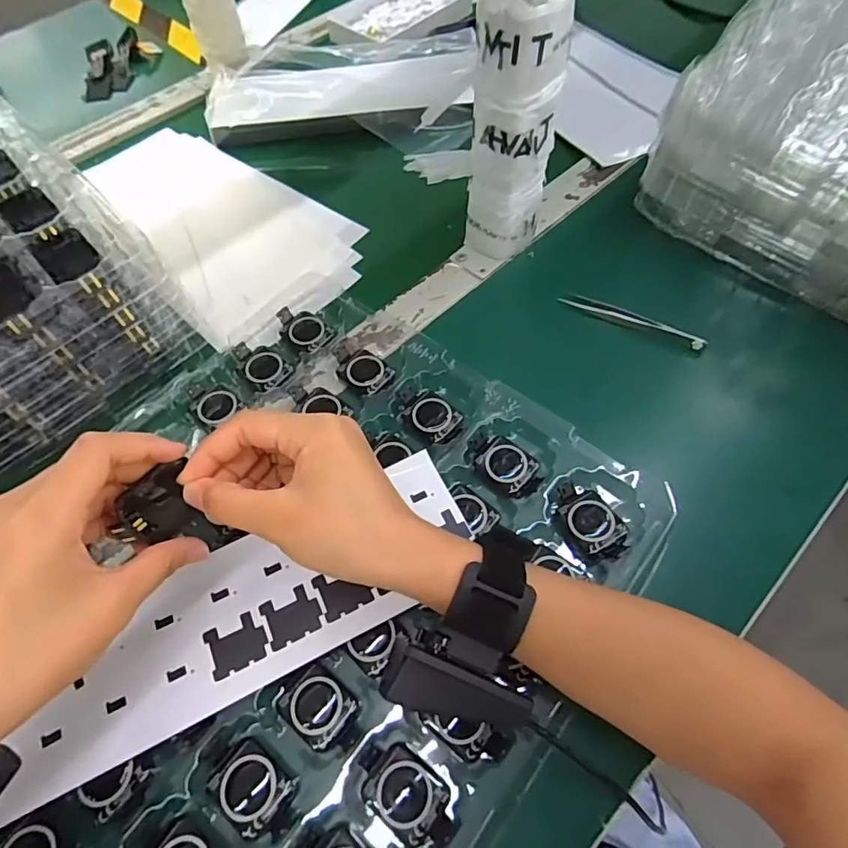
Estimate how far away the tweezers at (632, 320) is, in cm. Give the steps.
Edge pixels: (561, 296), (707, 346)
Real size across the line of sight ≈ 12.2 cm
Apparent size = sqrt((707 - 561)^2 + (346 - 296)^2) = 154 px
Focal length ≈ 530 px
Distance from the camera = focal length * real size / apparent size = 530 * 12.2 / 154 = 42.0 cm
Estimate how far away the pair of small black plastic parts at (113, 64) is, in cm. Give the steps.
Edge pixels: (131, 27), (85, 101)
Real size across the line of sight ≈ 10.7 cm
Apparent size = sqrt((131 - 85)^2 + (101 - 27)^2) = 87 px
Distance from the camera = focal length * real size / apparent size = 530 * 10.7 / 87 = 65.2 cm
